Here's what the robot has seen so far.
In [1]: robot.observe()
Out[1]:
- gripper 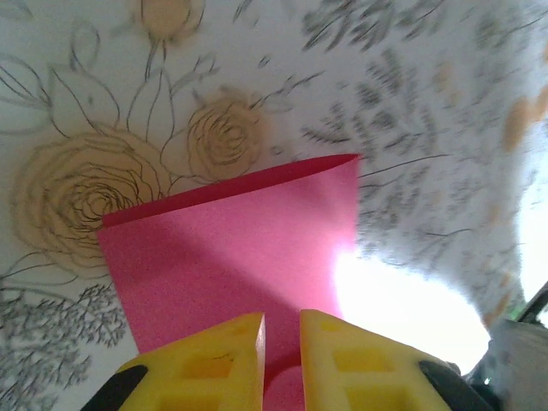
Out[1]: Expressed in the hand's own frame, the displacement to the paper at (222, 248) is 2.1 centimetres left, 0.8 centimetres up and 2.8 centimetres forward.
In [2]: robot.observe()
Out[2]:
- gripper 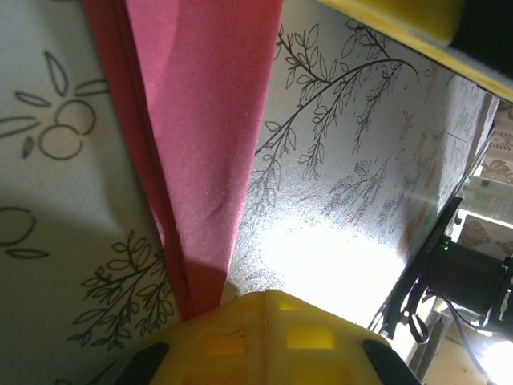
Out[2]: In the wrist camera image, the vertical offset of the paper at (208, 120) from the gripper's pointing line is 5.8 centimetres up.
